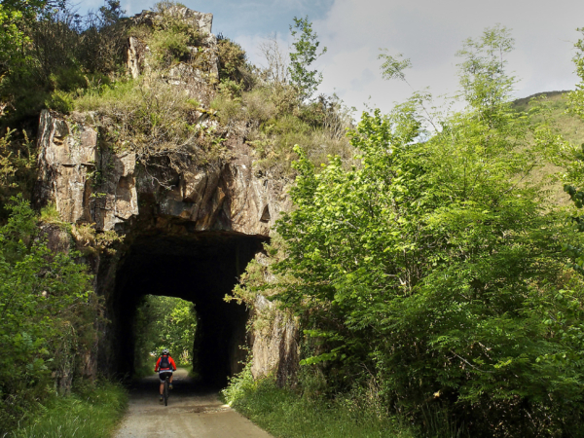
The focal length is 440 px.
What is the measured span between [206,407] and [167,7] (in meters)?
16.4

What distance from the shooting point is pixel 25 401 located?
22.0 ft

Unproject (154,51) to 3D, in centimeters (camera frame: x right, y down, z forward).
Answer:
(-561, -684, 1777)

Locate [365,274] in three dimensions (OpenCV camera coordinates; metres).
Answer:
(1.27, 0.97, 7.63)

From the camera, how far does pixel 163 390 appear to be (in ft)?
43.8

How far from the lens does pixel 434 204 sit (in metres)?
7.87

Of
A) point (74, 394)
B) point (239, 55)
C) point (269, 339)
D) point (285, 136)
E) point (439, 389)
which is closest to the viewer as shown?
point (439, 389)

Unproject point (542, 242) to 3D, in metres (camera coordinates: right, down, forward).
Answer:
(4.13, 0.39, 7.37)

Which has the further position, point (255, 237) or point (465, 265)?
point (255, 237)

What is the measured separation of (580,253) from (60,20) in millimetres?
19917

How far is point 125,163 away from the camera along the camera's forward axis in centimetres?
1355

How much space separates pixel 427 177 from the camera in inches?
301

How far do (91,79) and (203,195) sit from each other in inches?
248

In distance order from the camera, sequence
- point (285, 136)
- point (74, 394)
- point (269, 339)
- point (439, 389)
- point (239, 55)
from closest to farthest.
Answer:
point (439, 389) → point (74, 394) → point (269, 339) → point (285, 136) → point (239, 55)

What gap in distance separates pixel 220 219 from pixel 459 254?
30.5 ft

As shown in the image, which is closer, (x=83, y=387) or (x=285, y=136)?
(x=83, y=387)

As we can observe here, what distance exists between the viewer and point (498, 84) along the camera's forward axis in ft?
39.9

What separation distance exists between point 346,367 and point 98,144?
9.60m

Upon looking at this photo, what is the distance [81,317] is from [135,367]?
2424 centimetres

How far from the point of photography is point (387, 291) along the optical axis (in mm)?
8000

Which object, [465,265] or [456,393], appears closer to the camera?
[465,265]

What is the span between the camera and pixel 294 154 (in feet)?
52.0

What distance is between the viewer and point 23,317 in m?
5.45
